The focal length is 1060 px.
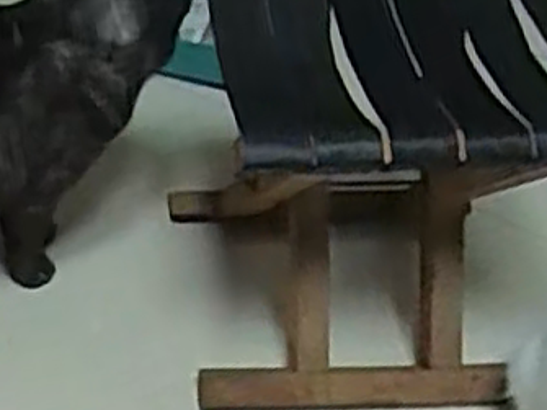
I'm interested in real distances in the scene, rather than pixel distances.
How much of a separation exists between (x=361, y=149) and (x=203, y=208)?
334 mm

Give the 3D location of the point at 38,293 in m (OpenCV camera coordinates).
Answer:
(-0.214, 0.081, 0.949)

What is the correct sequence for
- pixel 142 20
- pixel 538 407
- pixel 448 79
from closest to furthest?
pixel 142 20, pixel 538 407, pixel 448 79

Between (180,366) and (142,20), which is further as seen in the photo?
(180,366)

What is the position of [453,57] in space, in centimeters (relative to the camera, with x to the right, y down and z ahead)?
(15.0, -12.5, 92.7)

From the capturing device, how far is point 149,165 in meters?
1.08

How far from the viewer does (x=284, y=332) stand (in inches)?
36.72

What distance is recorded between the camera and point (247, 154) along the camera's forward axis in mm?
714

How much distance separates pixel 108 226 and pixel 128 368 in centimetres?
15.7

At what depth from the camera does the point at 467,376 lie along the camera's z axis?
3.050 ft

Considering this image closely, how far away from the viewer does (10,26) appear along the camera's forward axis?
75.3 centimetres

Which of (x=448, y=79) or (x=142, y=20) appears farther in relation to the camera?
(x=448, y=79)

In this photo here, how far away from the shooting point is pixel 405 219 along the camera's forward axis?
109.7 cm

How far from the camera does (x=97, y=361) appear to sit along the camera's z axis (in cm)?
92.1

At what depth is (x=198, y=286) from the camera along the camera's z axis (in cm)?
99.3

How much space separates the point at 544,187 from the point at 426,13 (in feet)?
1.27

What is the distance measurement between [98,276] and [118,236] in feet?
0.17

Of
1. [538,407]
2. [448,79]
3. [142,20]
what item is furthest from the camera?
[448,79]

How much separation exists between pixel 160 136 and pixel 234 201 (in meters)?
0.14

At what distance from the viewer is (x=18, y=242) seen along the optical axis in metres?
0.89

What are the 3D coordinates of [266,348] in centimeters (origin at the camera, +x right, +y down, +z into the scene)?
(-0.6, 12.4, 92.1)

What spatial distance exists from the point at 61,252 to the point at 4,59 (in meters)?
0.28
